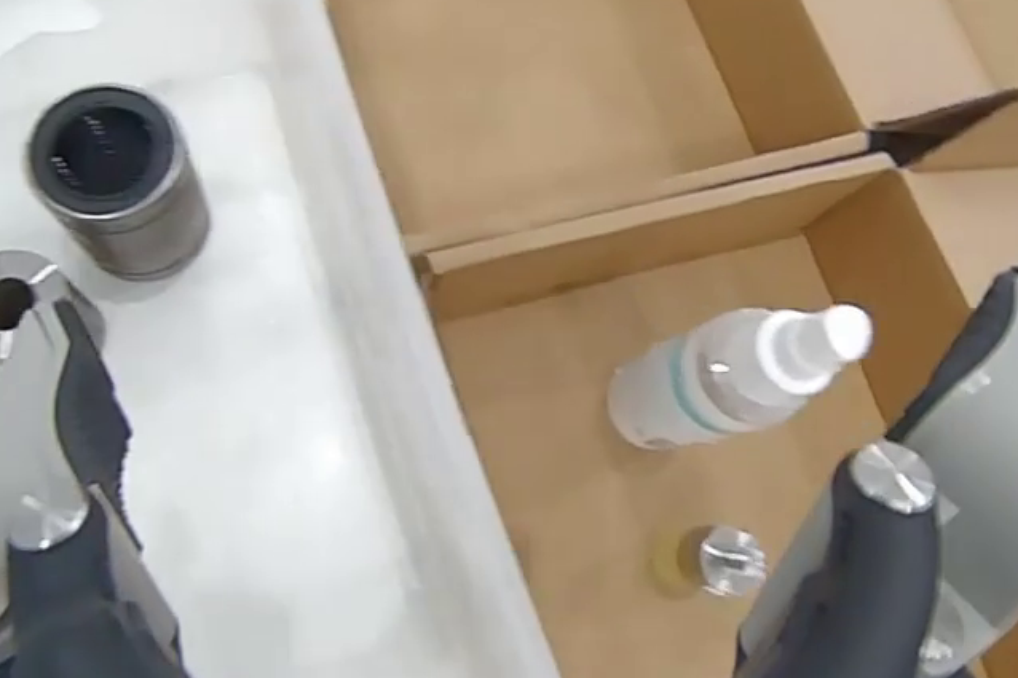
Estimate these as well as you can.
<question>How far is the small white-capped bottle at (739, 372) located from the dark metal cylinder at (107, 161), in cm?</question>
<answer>22.8 cm or so.</answer>
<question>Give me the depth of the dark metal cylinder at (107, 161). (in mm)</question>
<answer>Estimated at 272 mm.</answer>
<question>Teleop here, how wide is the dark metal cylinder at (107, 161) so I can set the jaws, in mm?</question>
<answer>About 48 mm across.</answer>
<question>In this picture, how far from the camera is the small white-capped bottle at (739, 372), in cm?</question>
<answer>That's 23.2 cm.</answer>
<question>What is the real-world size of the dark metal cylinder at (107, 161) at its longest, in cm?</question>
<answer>Around 7.4 cm long.</answer>
